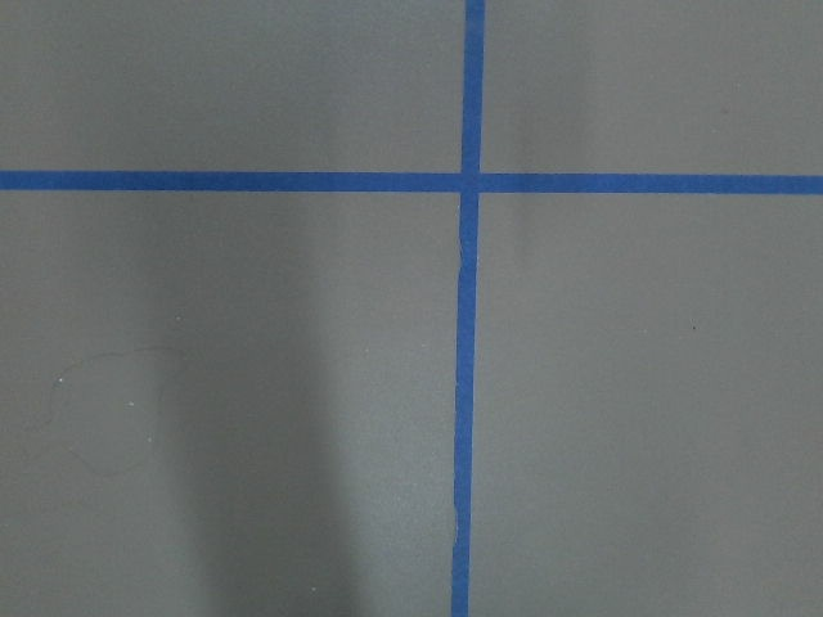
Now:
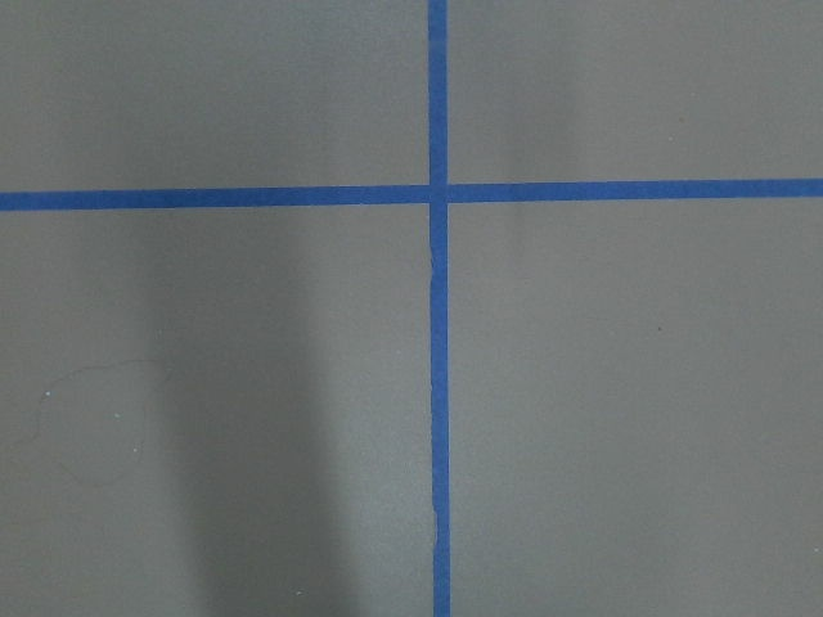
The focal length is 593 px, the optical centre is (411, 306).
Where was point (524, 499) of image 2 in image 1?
[547, 499]
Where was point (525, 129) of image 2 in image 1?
[562, 117]
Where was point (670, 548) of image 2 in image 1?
[694, 551]
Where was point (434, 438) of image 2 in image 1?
[457, 435]
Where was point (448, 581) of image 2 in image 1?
[466, 580]
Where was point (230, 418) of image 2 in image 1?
[248, 409]
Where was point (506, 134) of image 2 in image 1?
[542, 122]
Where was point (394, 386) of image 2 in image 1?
[417, 380]
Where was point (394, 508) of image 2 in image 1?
[413, 505]
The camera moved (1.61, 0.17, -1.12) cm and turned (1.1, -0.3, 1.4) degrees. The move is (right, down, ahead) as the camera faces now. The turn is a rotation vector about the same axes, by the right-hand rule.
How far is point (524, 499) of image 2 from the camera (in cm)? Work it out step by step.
Match in image 1: (547, 499)
Lens distortion: small
Corrected for the turn = (547, 499) rotated by (-1.1, 0.3, -1.4) degrees = (556, 508)
Disparity in x = 556 - 524 = 32 px
Pixels from centre = 556 - 411 = 145 px
Depth = (focal length × move right - pixels from centre × move ahead) / disparity = (593 × 1.61 - 145 × (-1.12)) / 32 = (954.73 - (-162.4)) / 32 = 1117.13 / 32 = 34.9 cm
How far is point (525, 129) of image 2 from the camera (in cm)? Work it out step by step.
Match in image 1: (562, 117)
Lens distortion: small
Corrected for the turn = (562, 117) rotated by (-1.1, 0.3, -1.4) degrees = (560, 126)
Disparity in x = 560 - 525 = 35 px
Pixels from centre = 560 - 411 = 149 px
Depth = (focal length × move right - pixels from centre × move ahead) / disparity = (593 × 1.61 - 149 × (-1.12)) / 35 = (954.73 - (-166.88)) / 35 = 1121.61 / 35 = 32.0 cm
